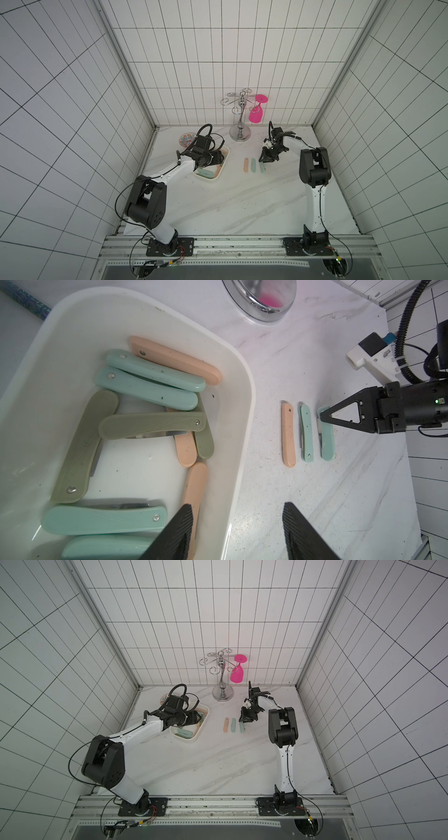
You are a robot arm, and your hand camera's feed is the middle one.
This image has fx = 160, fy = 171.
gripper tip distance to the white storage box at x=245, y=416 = 0.089m
